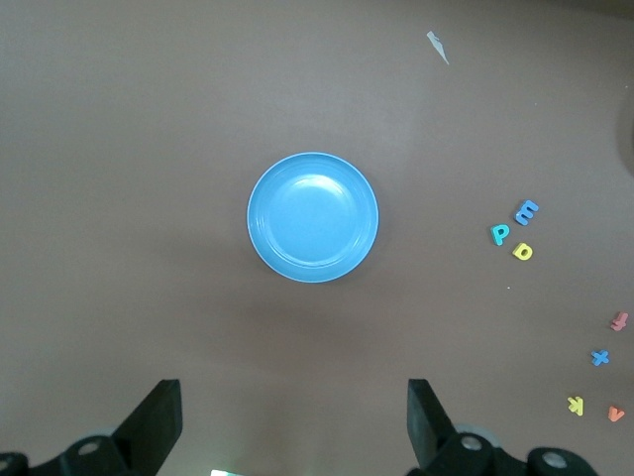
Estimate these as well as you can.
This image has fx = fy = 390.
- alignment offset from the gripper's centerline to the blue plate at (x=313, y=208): left: 0.1cm, up: 7.6cm
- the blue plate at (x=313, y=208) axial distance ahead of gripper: 43.8cm
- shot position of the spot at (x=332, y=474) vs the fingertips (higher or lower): lower
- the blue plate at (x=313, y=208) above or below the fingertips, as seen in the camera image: above
